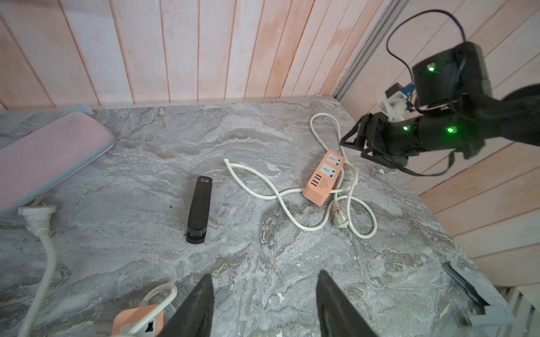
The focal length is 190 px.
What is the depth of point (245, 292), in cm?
28.5
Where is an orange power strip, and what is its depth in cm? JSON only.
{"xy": [321, 181], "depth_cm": 40.1}
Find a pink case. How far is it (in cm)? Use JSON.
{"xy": [57, 150], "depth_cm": 27.4}
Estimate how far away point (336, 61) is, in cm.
64.4
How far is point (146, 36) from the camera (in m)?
0.345
